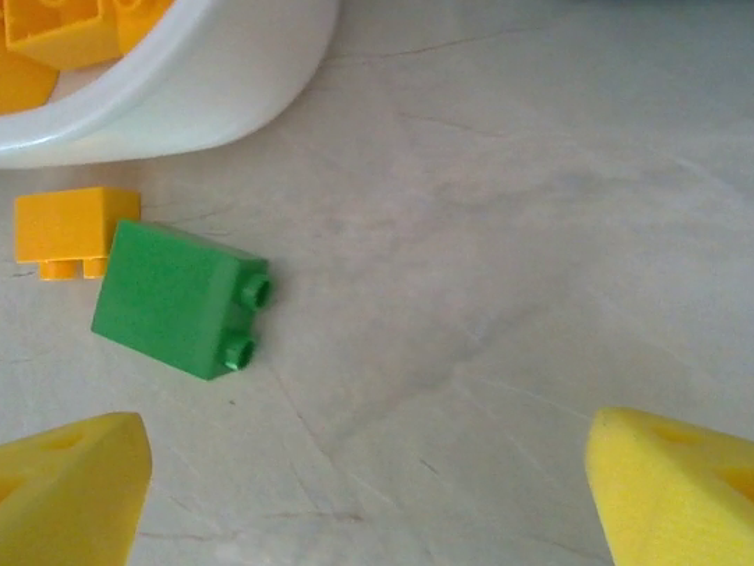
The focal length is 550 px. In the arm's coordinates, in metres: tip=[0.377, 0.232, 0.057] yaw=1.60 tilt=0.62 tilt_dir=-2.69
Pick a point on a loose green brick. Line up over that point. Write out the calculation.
Loose green brick: pixel (180, 299)
Spot straight below the gripper: (414, 392)
Gap right in the image ≈ -0.056 m
Gap up in the image ≈ 0.024 m
Image right, in the arm's axes = (cos(yaw), sin(yaw)) = (cos(1.60), sin(1.60)) = (-0.029, 1.000)
Image up, in the arm's axes = (-sin(yaw), cos(yaw)) = (-1.000, -0.029)
Move = gap right × image right + gap up × image up = -0.056 × (-0.029, 1.000) + 0.024 × (-1.000, -0.029) = (-0.022, -0.057) m
Goal = tip + move = (0.377, 0.232) + (-0.022, -0.057) = (0.355, 0.175) m
Distance to move = √((-0.022)² + (-0.057)²) = 0.061 m
Already lined up (within 0.02 m)? 0.061 ≥ 0.02, so no
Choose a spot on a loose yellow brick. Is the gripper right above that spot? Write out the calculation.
Loose yellow brick: pixel (75, 232)
Spot straight below the gripper: (414, 392)
Gap right in the image ≈ -0.090 m
Gap up in the image ≈ 0.042 m
Image right, in the arm's axes = (cos(yaw), sin(yaw)) = (cos(1.60), sin(1.60)) = (-0.029, 1.000)
Image up, in the arm's axes = (-sin(yaw), cos(yaw)) = (-1.000, -0.029)
Move = gap right × image right + gap up × image up = -0.090 × (-0.029, 1.000) + 0.042 × (-1.000, -0.029) = (-0.039, -0.091) m
Goal = tip + move = (0.377, 0.232) + (-0.039, -0.091) = (0.338, 0.141) m
Distance to move = √((-0.039)² + (-0.091)²) = 0.099 m
Lined up (within 0.02 m)? 0.099 ≥ 0.02, so no
